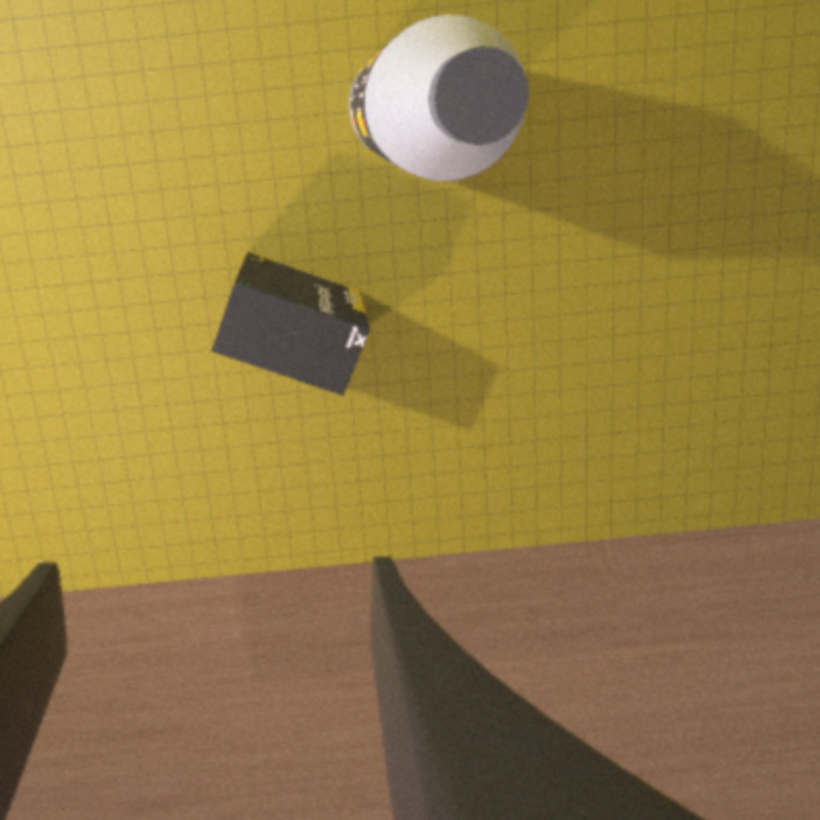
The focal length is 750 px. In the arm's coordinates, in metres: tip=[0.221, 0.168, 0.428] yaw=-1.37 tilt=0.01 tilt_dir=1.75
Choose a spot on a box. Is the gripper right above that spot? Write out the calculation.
Box: pixel (293, 324)
Going straight down, the gripper lands at: (285, 220)
Gap right in the image ≈ 0.005 m
Gap up in the image ≈ -0.040 m
Image right, in the arm's axes = (cos(yaw), sin(yaw)) = (cos(-1.37), sin(-1.37)) = (0.199, -0.980)
Image up, in the arm's axes = (-sin(yaw), cos(yaw)) = (0.980, 0.199)
Move = gap right × image right + gap up × image up = 0.005 × (0.199, -0.980) + (-0.040) × (0.980, 0.199) = (-0.038, -0.013) m
New position = tip + move = (0.221, 0.168) + (-0.038, -0.013) = (0.183, 0.155) m
Length of the move = √((-0.038)² + (-0.013)²) = 0.040 m
Lined up (within 0.02 m)? 0.040 ≥ 0.02, so no
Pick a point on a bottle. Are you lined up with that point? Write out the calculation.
Bottle: pixel (457, 98)
Going straight down, the gripper lands at: (285, 220)
Gap right in the image ≈ 0.060 m
Gap up in the image ≈ 0.064 m
Image right, in the arm's axes = (cos(yaw), sin(yaw)) = (cos(-1.37), sin(-1.37)) = (0.199, -0.980)
Image up, in the arm's axes = (-sin(yaw), cos(yaw)) = (0.980, 0.199)
Move = gap right × image right + gap up × image up = 0.060 × (0.199, -0.980) + 0.064 × (0.980, 0.199) = (0.075, -0.046) m
New position = tip + move = (0.221, 0.168) + (0.075, -0.046) = (0.296, 0.122) m
Length of the move = √(0.075² + (-0.046)²) = 0.088 m
Lined up (within 0.02 m)? 0.088 ≥ 0.02, so no
